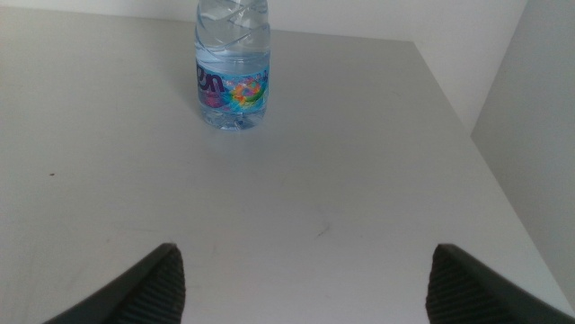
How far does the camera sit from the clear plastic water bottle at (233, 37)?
32.6 centimeters
